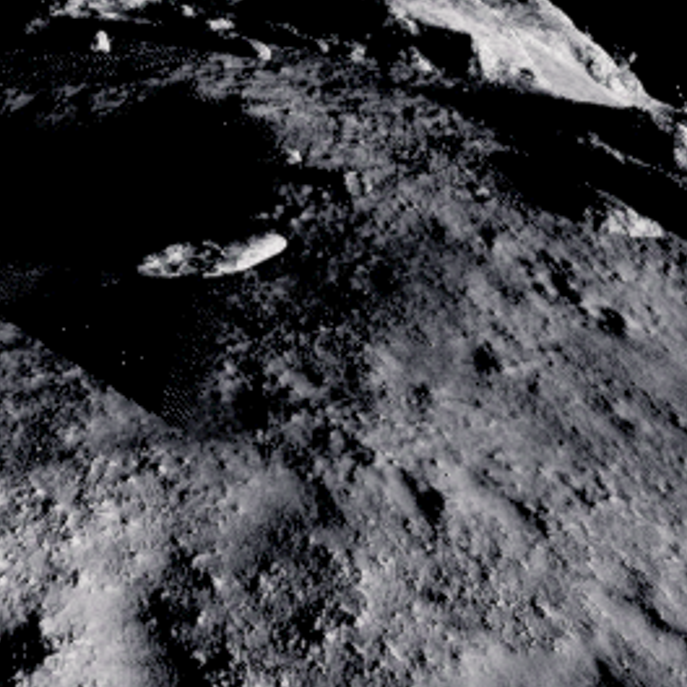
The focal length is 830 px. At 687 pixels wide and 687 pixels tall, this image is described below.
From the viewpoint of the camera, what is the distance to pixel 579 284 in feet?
52.6

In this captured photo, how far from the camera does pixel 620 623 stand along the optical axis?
6997mm

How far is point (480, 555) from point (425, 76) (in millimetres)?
25505

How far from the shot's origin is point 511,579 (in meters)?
7.06

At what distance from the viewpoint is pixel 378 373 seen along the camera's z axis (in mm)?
10272

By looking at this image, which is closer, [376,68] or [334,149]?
[334,149]

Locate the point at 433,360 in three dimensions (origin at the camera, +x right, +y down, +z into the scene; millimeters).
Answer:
(1124, 224, 11151)

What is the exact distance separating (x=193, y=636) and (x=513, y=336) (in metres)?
8.37

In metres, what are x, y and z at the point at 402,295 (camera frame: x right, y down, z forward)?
(0.84, -0.74, 13.04)

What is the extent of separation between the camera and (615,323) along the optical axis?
14728 mm

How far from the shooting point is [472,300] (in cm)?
1351

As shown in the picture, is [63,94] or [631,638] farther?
[63,94]

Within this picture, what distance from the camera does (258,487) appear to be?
278 inches

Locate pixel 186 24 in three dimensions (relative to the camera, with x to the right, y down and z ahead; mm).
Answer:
(-5769, -11450, 29633)

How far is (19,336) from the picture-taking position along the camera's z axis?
900cm

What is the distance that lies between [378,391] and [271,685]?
16.1 feet

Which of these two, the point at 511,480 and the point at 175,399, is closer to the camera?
the point at 175,399

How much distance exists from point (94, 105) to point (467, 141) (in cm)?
1045

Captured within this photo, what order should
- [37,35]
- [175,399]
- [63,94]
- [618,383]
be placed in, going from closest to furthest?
[175,399] < [618,383] < [63,94] < [37,35]

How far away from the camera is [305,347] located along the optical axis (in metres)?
10.4

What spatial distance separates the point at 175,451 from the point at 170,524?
977mm

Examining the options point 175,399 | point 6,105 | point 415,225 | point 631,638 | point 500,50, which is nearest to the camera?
point 631,638

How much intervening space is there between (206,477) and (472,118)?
2201 cm
